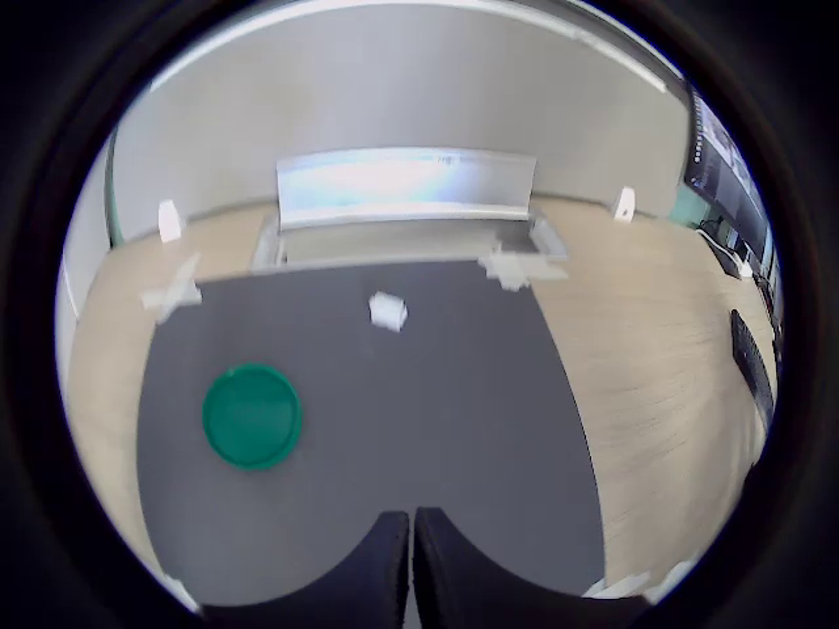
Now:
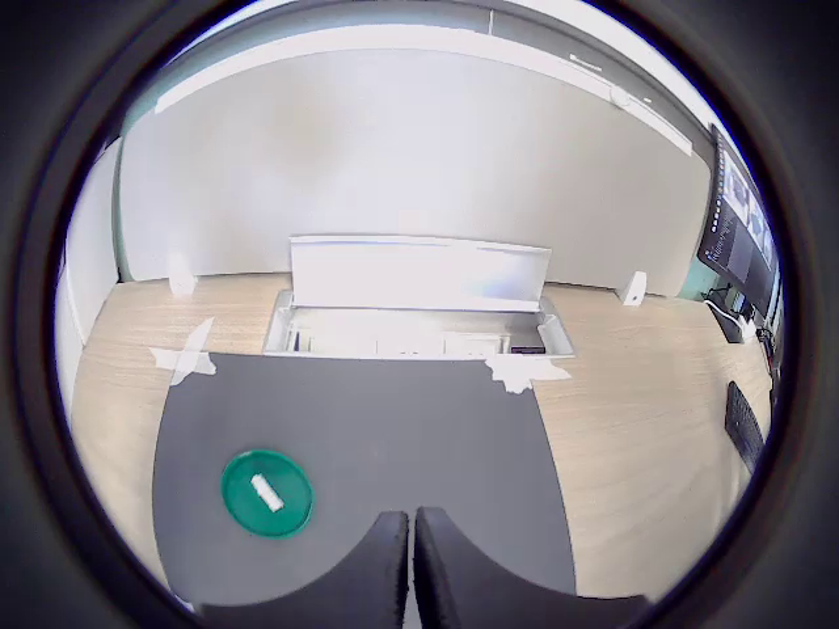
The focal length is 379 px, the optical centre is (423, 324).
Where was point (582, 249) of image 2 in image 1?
[566, 161]
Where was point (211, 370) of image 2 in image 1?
[197, 296]
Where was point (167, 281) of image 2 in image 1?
[157, 232]
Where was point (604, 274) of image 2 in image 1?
[592, 186]
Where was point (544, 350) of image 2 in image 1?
[538, 252]
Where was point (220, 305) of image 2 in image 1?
[208, 240]
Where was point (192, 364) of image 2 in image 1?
[178, 295]
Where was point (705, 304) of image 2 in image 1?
[698, 233]
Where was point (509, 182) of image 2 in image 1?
[487, 98]
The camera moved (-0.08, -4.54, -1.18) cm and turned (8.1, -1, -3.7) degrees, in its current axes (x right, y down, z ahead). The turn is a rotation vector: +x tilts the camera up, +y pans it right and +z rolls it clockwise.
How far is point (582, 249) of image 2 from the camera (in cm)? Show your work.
Same point in image 1: (566, 161)
Lens distortion: too large to triangulate
Estimated depth ≈ 44.2 cm
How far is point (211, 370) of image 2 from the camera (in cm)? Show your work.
Same point in image 1: (197, 296)
Lens distortion: too large to triangulate
Estimated depth ≈ 32.6 cm
